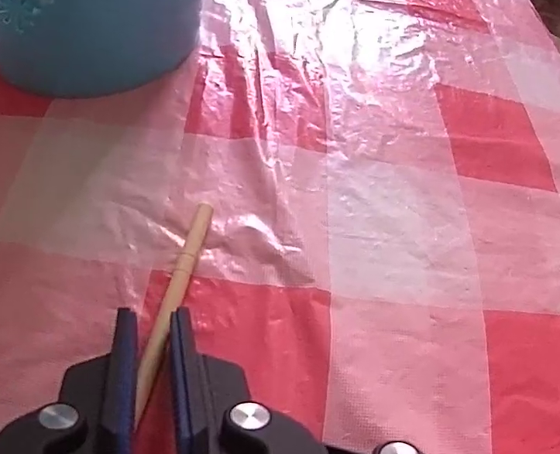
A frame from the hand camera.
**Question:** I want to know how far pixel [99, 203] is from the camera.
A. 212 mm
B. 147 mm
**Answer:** B

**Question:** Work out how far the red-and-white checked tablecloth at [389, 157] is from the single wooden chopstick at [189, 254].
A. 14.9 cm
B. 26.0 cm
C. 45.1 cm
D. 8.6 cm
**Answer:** D

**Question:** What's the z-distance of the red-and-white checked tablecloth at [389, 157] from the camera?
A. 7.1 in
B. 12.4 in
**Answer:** A

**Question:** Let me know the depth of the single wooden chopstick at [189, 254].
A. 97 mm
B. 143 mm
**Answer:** B

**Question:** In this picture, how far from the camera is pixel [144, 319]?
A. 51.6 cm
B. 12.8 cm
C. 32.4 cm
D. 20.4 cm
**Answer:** B

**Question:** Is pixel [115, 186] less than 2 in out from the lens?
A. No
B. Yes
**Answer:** A

